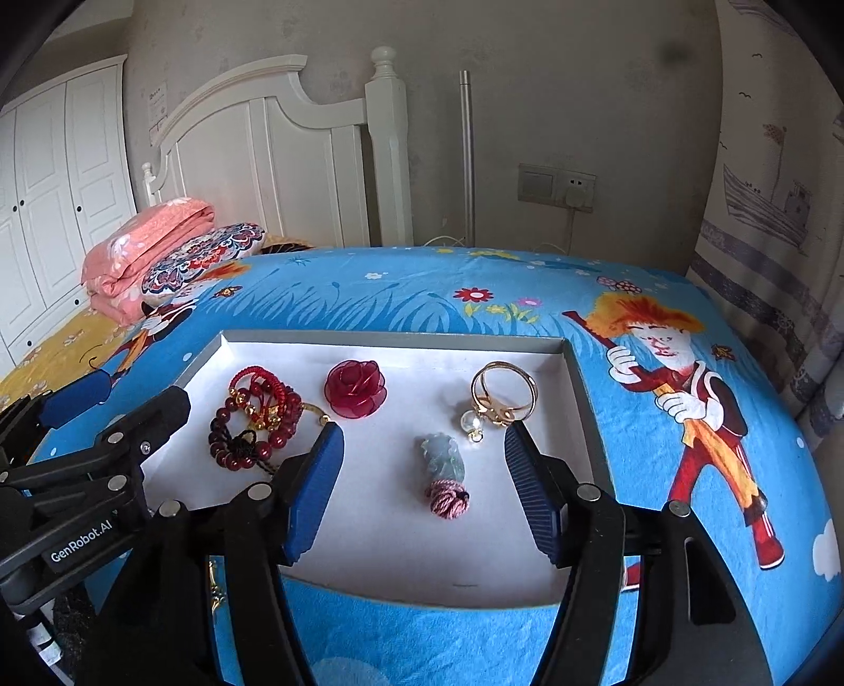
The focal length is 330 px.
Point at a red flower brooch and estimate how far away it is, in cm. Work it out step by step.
Position in the image: (356, 391)
Endpoints: (328, 402), (382, 375)
Size in pixels = sqrt((382 - 328)^2 + (402 - 375)^2) = 60 px
Actual size ≈ 4.1 cm
Depth = focal length * actual size / size in pixels = 330 * 4.1 / 60 = 22.5 cm
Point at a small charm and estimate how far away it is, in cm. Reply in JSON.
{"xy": [449, 498], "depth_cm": 14.5}
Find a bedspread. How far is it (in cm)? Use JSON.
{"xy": [699, 429], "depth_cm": 17.5}
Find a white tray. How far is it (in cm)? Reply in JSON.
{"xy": [379, 544], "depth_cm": 14.3}
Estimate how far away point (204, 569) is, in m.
0.053
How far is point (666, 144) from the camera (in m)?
0.447
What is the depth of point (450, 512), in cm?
14.0
